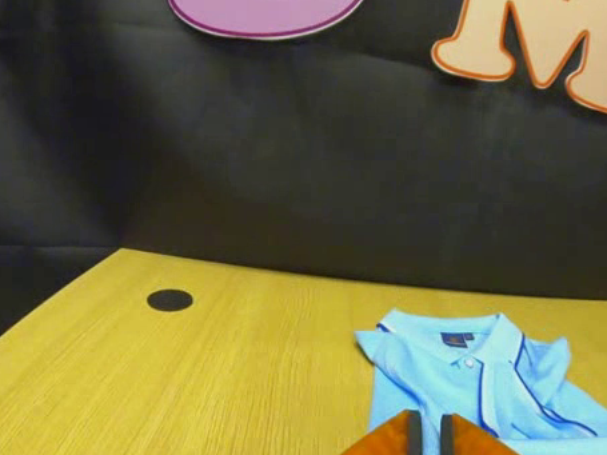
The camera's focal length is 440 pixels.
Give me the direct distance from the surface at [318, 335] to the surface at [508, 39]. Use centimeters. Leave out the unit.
47.9

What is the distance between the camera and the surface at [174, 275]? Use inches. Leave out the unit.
21.1

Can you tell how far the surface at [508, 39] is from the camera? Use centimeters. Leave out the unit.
46.7

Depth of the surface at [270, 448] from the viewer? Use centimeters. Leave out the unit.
25.5

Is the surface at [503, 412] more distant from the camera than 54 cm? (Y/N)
N

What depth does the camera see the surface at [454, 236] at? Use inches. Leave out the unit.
21.5

